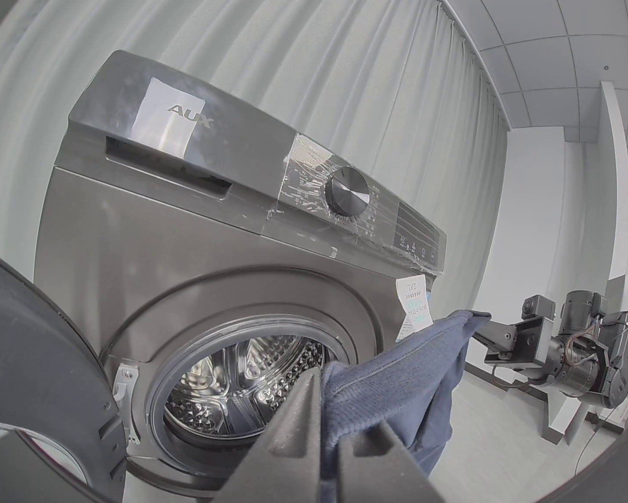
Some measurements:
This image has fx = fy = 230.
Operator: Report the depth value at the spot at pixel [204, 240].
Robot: 208 millimeters
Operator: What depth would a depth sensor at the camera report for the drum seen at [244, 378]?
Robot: 598 millimeters
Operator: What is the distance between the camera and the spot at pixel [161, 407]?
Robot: 214 millimeters
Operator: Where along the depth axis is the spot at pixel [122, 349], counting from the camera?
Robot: 189 millimeters
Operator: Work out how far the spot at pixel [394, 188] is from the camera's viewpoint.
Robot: 1113 millimeters
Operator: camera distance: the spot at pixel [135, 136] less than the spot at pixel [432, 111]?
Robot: yes
